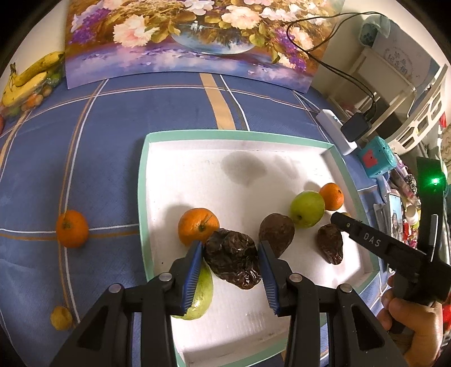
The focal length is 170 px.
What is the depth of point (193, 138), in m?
0.178
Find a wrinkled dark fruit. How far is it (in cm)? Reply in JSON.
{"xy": [231, 258], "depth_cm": 10.3}
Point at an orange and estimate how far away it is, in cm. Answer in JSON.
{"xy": [198, 225], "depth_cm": 13.3}
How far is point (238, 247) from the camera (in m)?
0.108
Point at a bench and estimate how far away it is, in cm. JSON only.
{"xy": [84, 169], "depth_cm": 14.5}
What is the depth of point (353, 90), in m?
0.444
